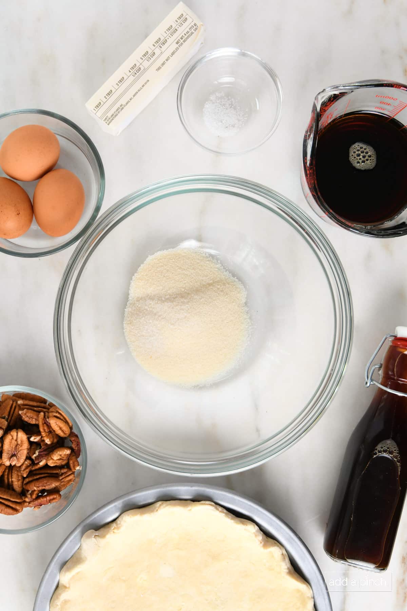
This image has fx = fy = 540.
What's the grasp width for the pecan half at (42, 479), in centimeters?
1.8 centimeters

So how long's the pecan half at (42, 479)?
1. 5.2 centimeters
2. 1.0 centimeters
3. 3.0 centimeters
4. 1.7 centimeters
3.

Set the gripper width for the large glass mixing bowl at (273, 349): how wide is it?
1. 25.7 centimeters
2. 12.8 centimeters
1.

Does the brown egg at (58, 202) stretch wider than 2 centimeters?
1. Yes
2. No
1.

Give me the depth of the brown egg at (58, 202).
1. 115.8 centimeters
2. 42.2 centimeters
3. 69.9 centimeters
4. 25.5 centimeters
2.

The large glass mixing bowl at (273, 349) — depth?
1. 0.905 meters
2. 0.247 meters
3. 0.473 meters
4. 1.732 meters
3.

